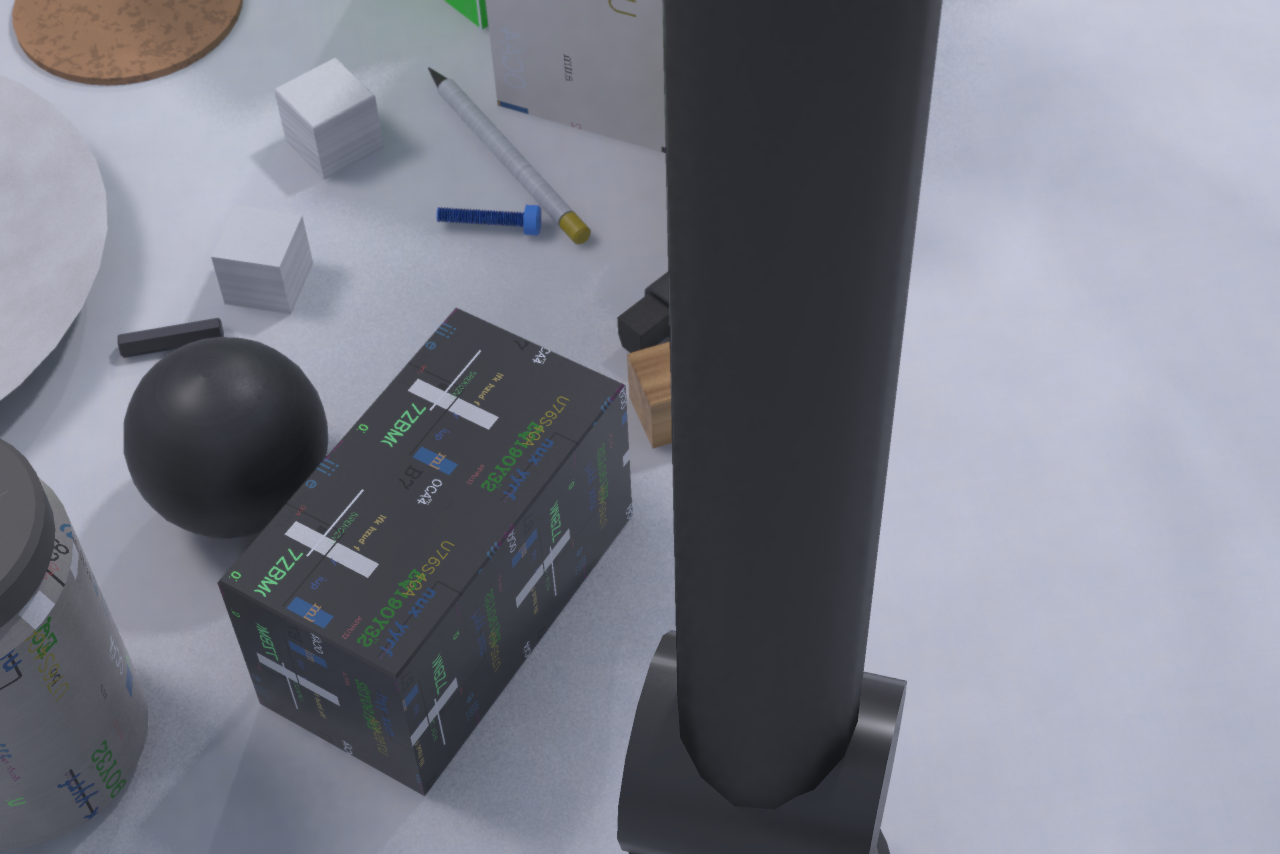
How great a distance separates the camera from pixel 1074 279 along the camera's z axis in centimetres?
74.4

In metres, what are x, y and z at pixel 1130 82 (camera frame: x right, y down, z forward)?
(0.197, -0.138, 0.807)

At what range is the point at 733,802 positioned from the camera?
1.606 feet

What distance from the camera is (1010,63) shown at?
2.677ft

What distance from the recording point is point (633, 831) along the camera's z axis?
0.503m

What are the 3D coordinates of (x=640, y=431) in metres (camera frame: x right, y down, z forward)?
(0.000, 0.002, 0.706)

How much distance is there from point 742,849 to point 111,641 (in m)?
0.210

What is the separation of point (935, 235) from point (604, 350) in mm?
135

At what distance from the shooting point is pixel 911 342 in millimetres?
727

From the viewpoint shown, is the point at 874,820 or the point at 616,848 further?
the point at 616,848

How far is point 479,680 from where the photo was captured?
62.1cm

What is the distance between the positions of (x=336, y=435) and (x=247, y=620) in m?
0.126

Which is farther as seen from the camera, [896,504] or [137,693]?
[896,504]

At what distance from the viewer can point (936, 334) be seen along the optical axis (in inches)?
28.72

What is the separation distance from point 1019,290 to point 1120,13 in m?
0.162

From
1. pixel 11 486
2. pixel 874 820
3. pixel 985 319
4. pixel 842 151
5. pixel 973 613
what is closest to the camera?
pixel 842 151

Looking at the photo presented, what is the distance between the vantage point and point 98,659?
0.582 meters
